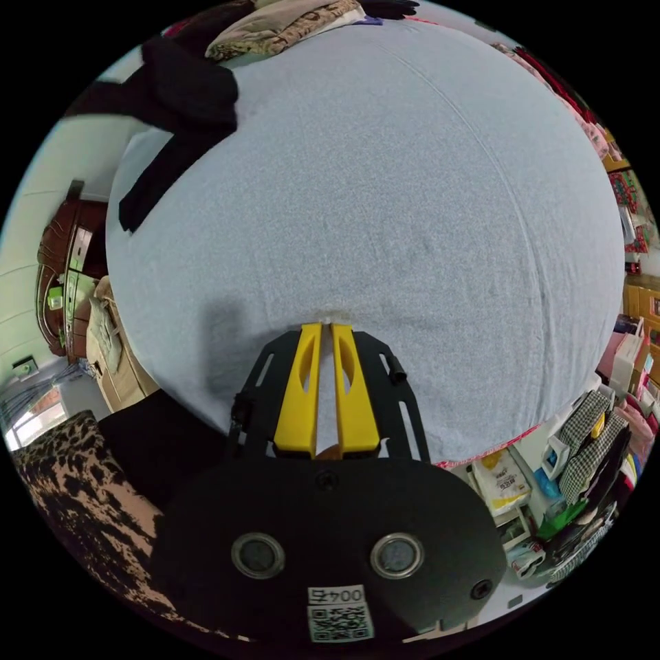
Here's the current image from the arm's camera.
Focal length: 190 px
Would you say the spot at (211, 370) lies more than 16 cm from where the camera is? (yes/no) yes
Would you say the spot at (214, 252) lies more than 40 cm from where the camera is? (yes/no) no
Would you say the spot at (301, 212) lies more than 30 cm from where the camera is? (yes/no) no
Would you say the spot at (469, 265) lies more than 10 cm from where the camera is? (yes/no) yes
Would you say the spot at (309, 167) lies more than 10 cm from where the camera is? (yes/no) yes
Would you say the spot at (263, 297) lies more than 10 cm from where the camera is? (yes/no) yes
